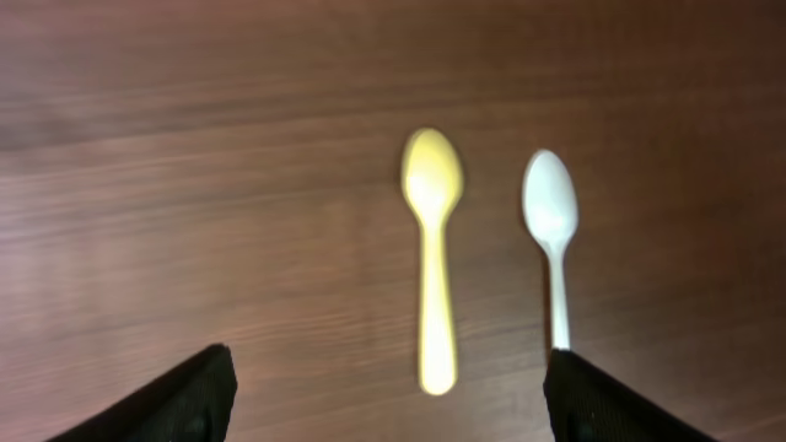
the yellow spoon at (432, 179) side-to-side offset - right by 24 millimeters
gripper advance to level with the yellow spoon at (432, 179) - 148 millimeters
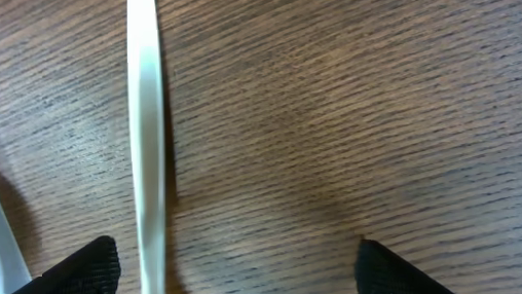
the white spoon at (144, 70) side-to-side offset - left by 28 millimeters
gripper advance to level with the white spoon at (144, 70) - 28 millimeters
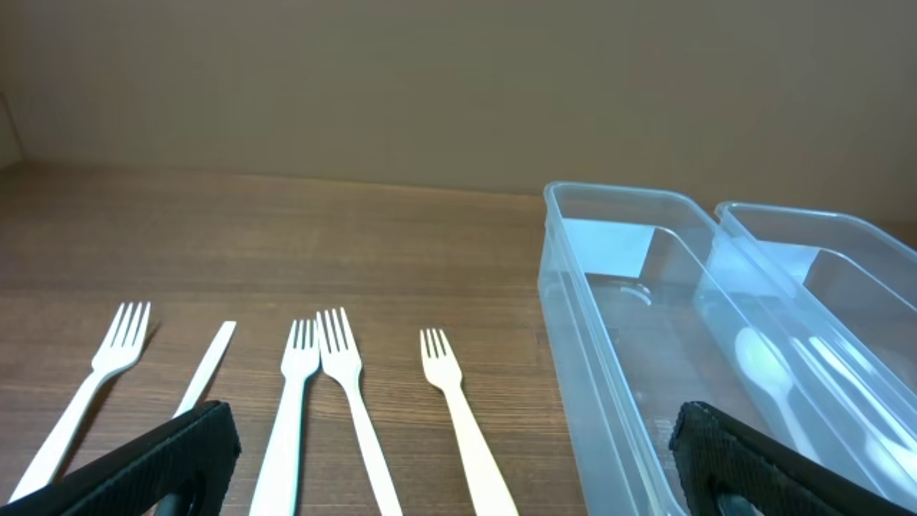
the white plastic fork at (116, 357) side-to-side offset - left by 240 millimeters
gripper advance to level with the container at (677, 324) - 274 millimeters
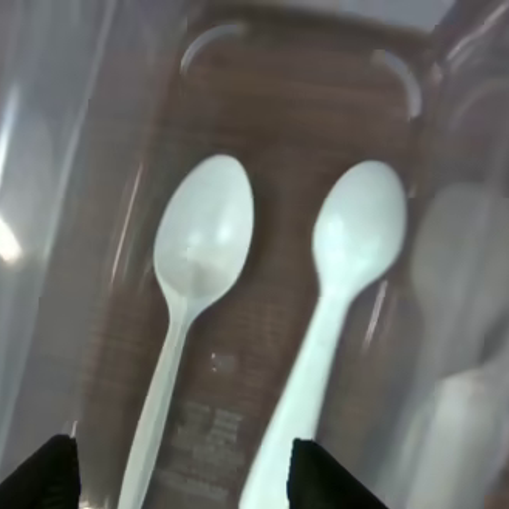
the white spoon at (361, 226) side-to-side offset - right by 68 millimeters
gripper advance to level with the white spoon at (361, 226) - 113 millimeters
